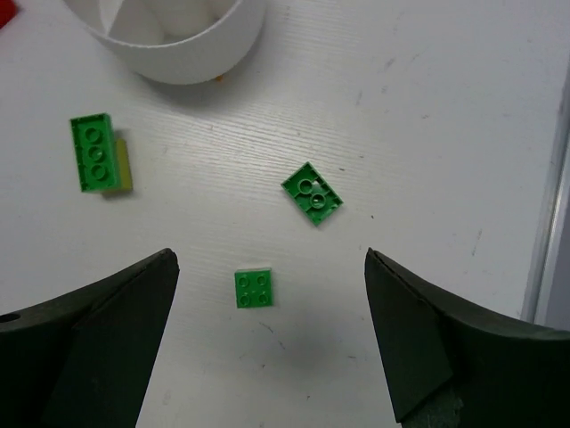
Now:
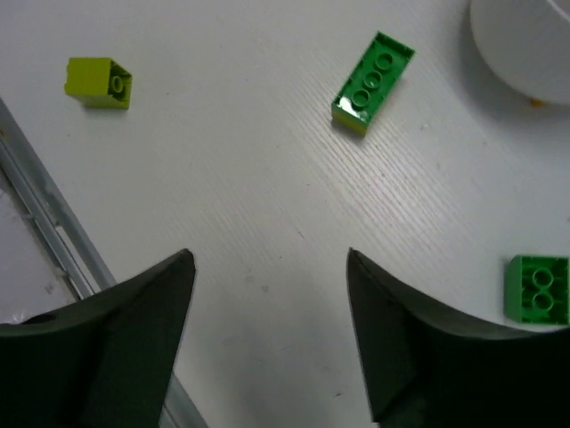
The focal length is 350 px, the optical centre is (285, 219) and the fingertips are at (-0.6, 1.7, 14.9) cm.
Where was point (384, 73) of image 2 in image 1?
[100, 142]
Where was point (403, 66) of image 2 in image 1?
[106, 127]
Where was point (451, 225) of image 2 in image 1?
[235, 196]
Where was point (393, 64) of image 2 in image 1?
[99, 132]
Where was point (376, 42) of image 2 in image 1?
[77, 125]
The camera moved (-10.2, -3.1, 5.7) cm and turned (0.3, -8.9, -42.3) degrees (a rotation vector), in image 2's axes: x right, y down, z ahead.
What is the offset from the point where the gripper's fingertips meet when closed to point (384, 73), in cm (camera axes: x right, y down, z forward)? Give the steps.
Same point in image 1: (100, 142)
Lens distortion: small
With the camera's turn undone = (100, 142) rotated by (-0.3, 8.9, 42.3) degrees = (252, 67)
Parallax in x = 252 − 384 = -132 px
Pixels from centre = 252 − 285 = -33 px
Depth = (focal length × move right − pixels from centre × move ahead) / parallax = (350 × (-10.2) − (-33) × 5.7) / (-132) = (-3570 − (-188.1)) / (-132) = -3381.9 / (-132) = 25.6 cm
Right of the camera = (x − centre x) × depth / focal length = (384 − 285) × 25.6 / 350 = 7.2 cm
Down from the camera = (y − centre y) × depth / focal length = (73 − 219) × 25.6 / 350 = -10.7 cm
From the fingertips = (right, down, depth) − fingertips = (7.2, -10.7, 25.6) − (-0.6, 1.7, 14.9) = (7.8, -12.4, 10.7) cm
Would closing now pinch that exact spot? no
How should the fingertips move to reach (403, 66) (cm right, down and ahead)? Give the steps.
Same point in image 1: (106, 127)
Lens distortion: small
With the camera's turn undone = (106, 127) rotated by (-0.3, 8.9, 42.3) degrees = (266, 60)
Parallax in x = 266 − 403 = -137 px
Pixels from centre = 266 − 285 = -19 px
Depth = (focal length × move right − pixels from centre × move ahead) / parallax = (350 × (-10.2) − (-19) × 5.7) / (-137) = (-3570 − (-108.3)) / (-137) = -3461.7 / (-137) = 25.3 cm
Right of the camera ≈ 8.7 cm
Down from the camera ≈ -11.2 cm
From the fingertips = (right, down, depth) − fingertips = (8.7, -11.2, 25.3) − (-0.6, 1.7, 14.9) = (9.3, -12.9, 10.4) cm
Would closing now pinch that exact spot? no
